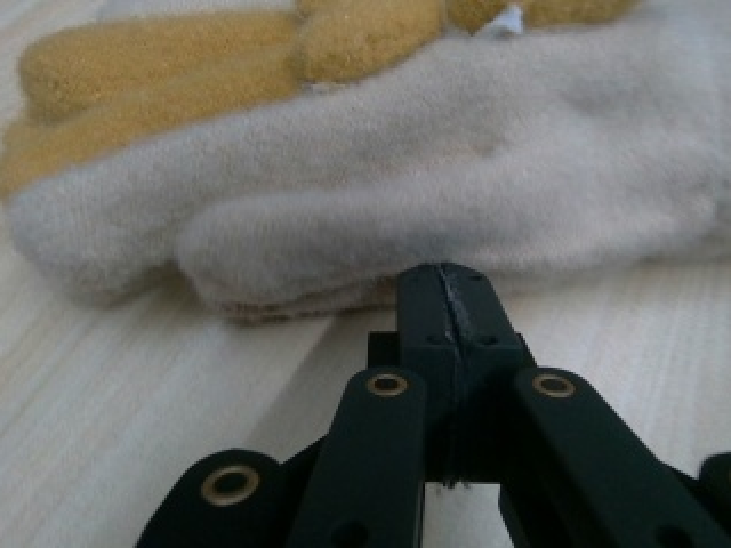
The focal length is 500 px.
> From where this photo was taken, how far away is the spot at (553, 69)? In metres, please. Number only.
0.102
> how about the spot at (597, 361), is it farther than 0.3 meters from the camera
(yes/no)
No
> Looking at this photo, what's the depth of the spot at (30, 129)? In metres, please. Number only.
0.118
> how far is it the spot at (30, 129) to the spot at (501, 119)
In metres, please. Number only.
0.107
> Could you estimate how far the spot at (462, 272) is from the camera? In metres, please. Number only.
0.093
